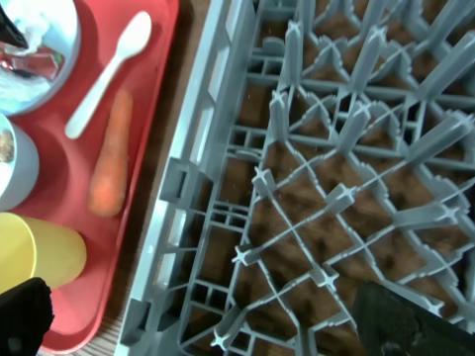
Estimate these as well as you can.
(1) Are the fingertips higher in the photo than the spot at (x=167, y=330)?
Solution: Yes.
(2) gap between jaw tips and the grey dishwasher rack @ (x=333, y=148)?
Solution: Close to 8.5 inches.
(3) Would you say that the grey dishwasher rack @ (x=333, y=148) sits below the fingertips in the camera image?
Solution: No.
